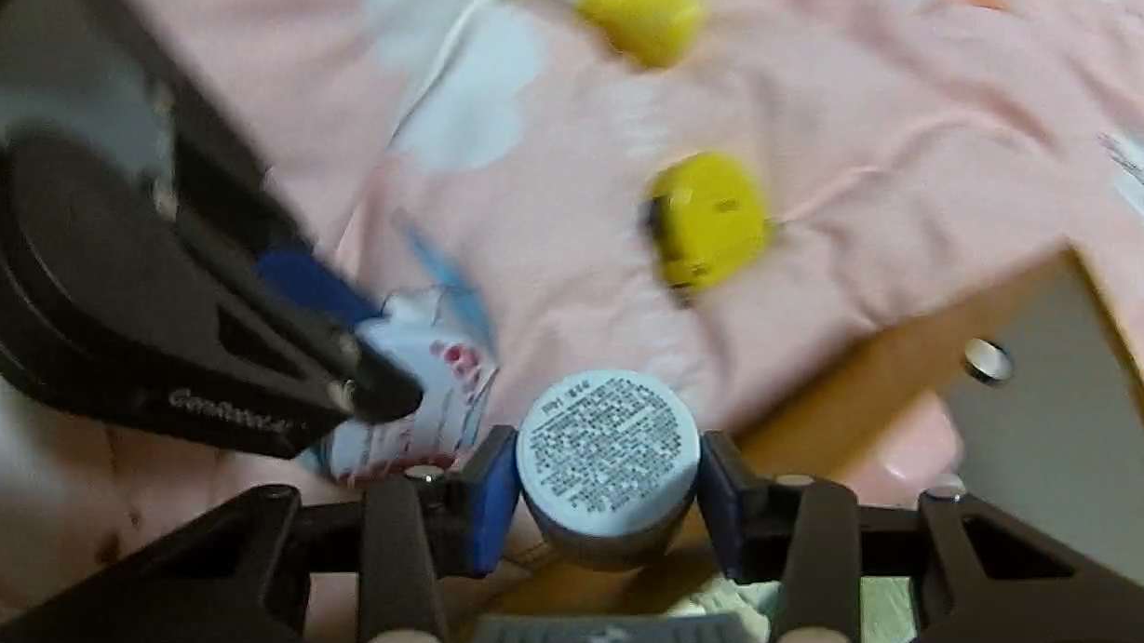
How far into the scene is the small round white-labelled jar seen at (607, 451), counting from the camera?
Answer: I'd say 12.9cm.
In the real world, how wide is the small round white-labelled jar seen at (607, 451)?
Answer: Probably around 3.4cm.
